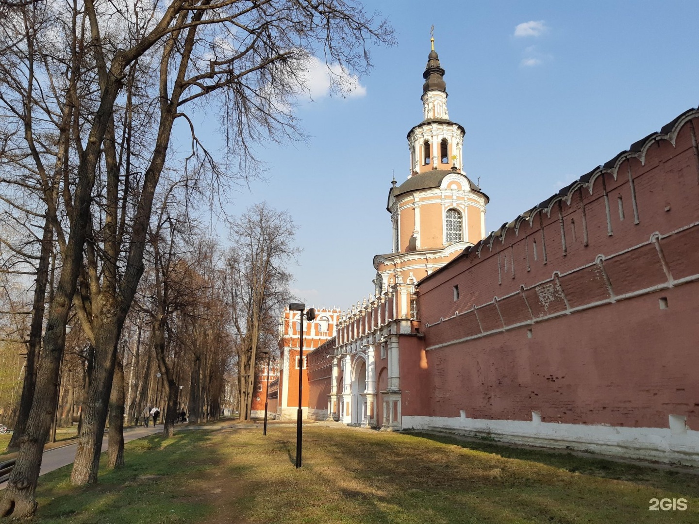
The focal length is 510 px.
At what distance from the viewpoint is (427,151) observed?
127ft

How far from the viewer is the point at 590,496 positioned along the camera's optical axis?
25.4 ft

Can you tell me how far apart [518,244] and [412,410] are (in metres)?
10.7

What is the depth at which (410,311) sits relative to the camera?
25906 mm

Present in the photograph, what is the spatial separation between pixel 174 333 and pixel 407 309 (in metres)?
11.1

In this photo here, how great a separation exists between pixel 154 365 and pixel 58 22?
40616 millimetres

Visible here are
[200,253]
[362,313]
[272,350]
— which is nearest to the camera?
[200,253]

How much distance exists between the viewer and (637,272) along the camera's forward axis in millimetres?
11914

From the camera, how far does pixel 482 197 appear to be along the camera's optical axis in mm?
36000

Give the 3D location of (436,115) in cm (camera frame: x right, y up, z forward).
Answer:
(659, 1113, 3894)

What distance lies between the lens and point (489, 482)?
9.13 m

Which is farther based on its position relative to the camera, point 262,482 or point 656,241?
point 656,241

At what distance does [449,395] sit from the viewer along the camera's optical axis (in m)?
22.0

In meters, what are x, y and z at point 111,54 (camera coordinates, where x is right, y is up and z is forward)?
(-4.83, 4.21, 10.39)

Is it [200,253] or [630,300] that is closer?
[630,300]

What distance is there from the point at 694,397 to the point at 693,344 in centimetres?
104

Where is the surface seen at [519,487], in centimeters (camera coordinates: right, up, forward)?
(284, -378, 856)

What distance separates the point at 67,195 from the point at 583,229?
40.8ft

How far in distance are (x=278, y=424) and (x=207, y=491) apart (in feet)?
84.3

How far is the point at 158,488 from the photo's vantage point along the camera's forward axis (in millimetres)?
8844

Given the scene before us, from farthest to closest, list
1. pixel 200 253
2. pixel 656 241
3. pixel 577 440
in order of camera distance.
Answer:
pixel 200 253 > pixel 577 440 > pixel 656 241

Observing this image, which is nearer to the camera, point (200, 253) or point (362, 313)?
point (200, 253)

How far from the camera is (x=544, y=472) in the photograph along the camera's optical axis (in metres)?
10.1
